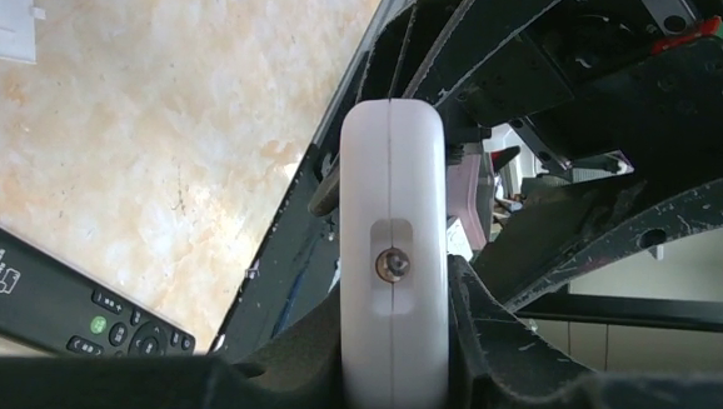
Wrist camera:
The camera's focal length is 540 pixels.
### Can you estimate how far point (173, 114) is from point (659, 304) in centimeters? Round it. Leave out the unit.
506

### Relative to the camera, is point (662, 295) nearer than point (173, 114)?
No

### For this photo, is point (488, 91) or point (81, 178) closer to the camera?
point (488, 91)

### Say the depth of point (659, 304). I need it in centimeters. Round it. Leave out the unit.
451

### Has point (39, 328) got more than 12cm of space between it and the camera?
Yes

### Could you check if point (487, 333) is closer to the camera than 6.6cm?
No

